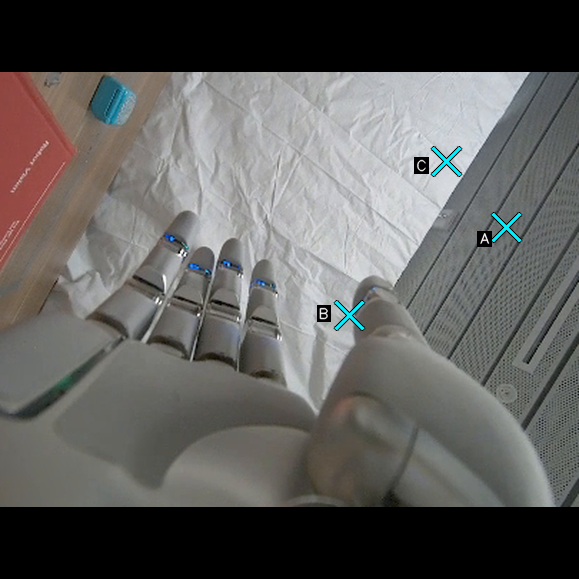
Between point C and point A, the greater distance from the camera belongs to point A.
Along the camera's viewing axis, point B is 102.1 centimeters out.
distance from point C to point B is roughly 52.5 centimeters
